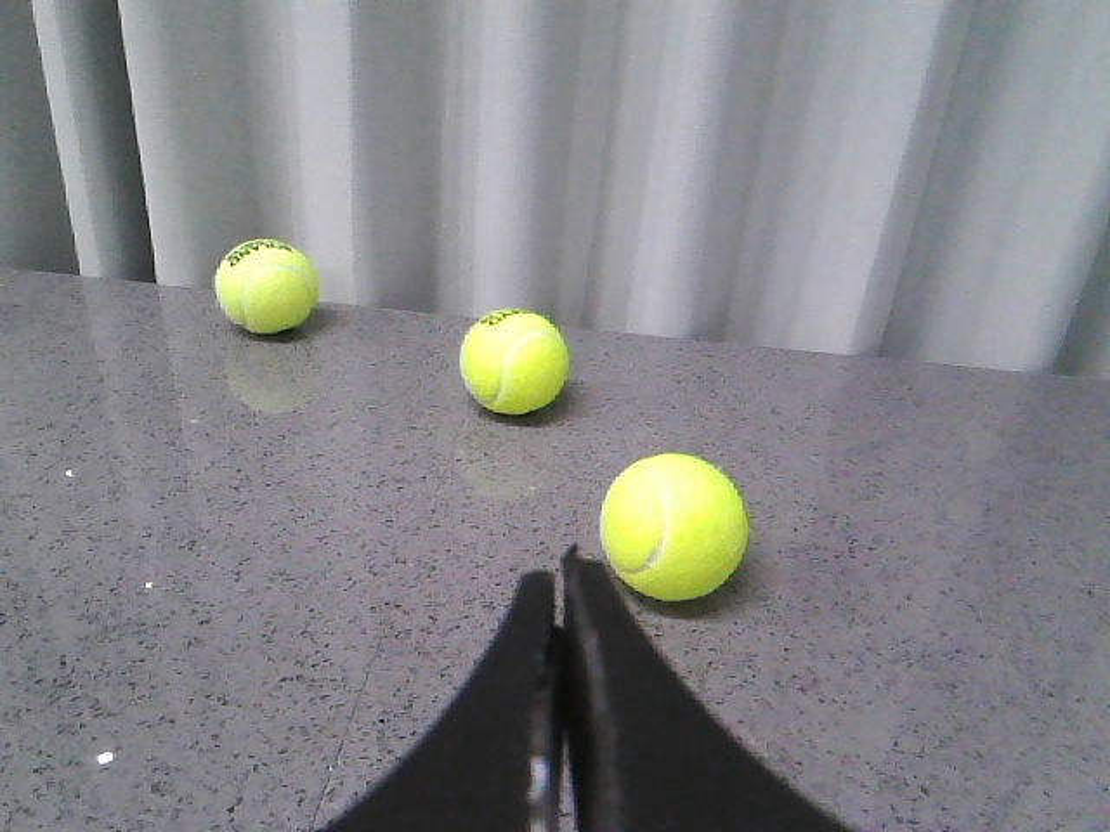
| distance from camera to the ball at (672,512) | 37.0 cm |
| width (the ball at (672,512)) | 6.6 cm |
